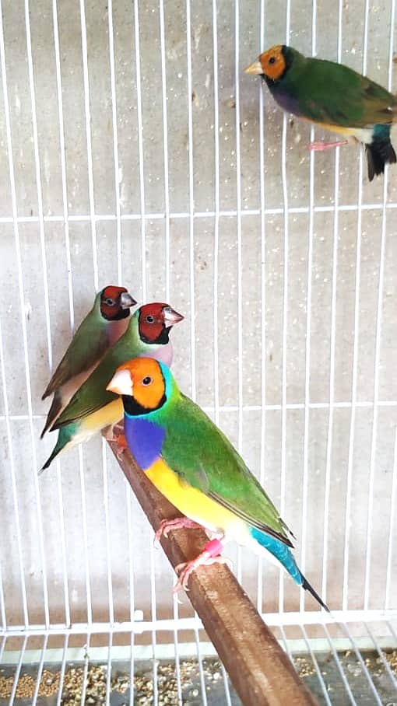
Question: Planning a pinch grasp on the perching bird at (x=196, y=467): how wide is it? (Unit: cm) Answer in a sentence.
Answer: From the image, the width of the perching bird at (x=196, y=467) is estimated at 4.5 cm.

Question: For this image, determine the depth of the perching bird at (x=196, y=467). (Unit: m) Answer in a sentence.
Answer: Measured from the camera, the perching bird at (x=196, y=467) is 0.373 m away.

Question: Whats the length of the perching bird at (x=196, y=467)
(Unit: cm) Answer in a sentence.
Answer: The longest side of the perching bird at (x=196, y=467) is approximately 12.5 cm.

